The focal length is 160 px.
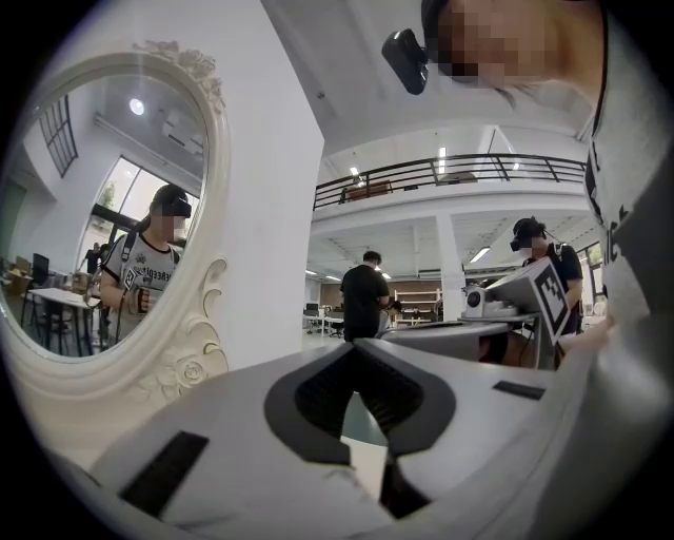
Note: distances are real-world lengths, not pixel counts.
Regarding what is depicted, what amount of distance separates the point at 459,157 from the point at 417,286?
3283mm

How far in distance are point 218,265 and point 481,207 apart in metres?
2.838

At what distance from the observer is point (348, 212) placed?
237.9 cm

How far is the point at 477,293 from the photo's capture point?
0.145 meters

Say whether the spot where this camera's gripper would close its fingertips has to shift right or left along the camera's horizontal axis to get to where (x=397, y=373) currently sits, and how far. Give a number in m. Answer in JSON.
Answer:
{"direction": "right", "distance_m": 0.019}

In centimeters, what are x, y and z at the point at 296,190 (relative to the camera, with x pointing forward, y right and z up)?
(57.1, -18.3, 30.7)

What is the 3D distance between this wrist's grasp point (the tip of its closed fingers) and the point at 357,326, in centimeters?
145.1

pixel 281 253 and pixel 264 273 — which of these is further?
pixel 281 253

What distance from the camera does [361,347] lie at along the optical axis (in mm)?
99

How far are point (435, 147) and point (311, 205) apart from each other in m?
4.100

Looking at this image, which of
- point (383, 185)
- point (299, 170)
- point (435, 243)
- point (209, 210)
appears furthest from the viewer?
point (435, 243)

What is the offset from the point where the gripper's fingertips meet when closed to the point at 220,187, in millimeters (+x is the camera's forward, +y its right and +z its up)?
(154, -267, 226)

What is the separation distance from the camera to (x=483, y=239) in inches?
111.28

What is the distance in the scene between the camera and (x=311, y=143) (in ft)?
2.173

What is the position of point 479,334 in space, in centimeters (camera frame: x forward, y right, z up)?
(8.9, 9.9, -4.8)

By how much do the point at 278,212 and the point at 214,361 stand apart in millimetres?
450

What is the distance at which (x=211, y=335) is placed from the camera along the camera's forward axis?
9.91 inches

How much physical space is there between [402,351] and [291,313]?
19.68 inches

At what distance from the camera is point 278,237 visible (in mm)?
487

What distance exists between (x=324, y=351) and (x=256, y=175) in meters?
0.510

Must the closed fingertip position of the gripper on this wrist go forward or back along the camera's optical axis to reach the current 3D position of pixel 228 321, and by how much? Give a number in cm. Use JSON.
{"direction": "forward", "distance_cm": 20.9}

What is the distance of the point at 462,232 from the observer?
2713 mm

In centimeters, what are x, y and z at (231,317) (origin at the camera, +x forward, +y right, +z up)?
(32.6, -26.9, -11.9)

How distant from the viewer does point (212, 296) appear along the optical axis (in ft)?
0.864

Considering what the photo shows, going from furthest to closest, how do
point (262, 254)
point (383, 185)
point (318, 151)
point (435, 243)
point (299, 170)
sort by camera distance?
point (435, 243)
point (383, 185)
point (318, 151)
point (299, 170)
point (262, 254)

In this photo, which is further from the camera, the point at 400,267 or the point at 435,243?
the point at 400,267

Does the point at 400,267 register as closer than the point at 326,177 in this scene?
No
